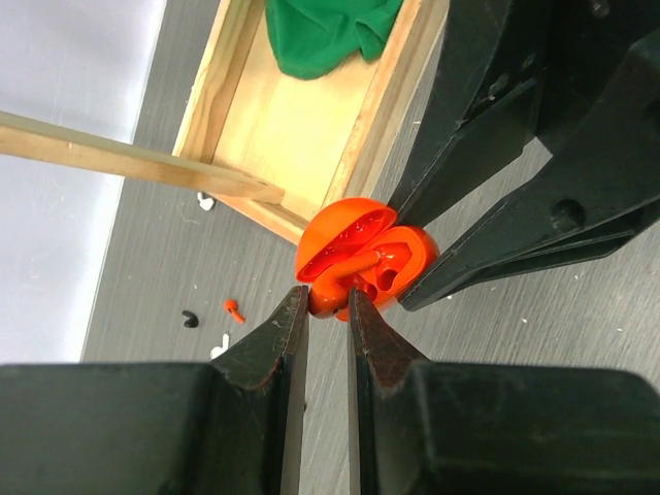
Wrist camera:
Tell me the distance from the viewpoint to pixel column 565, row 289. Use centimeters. It's 29.9 cm away.
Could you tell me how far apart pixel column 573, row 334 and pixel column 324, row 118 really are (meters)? Roughly 0.295 m.
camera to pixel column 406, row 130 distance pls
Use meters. Approximately 0.369 m.
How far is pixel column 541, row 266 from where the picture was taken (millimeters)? Pixel column 541, row 266 sits about 149 mm away.
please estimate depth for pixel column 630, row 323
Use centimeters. I'd estimate 27.8 cm.
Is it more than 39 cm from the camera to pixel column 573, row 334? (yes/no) No
